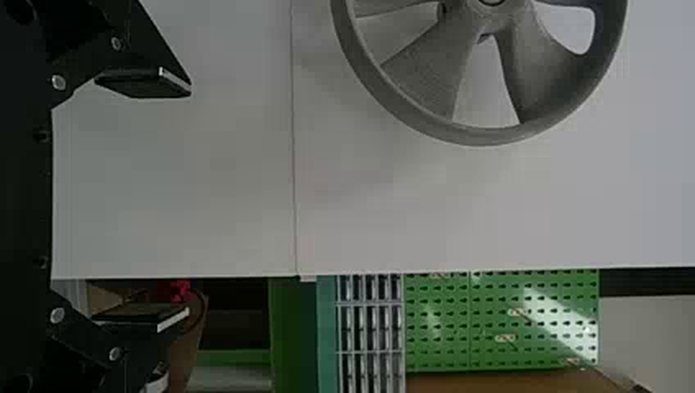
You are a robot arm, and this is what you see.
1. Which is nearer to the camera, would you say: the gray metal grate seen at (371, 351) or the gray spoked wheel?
The gray spoked wheel.
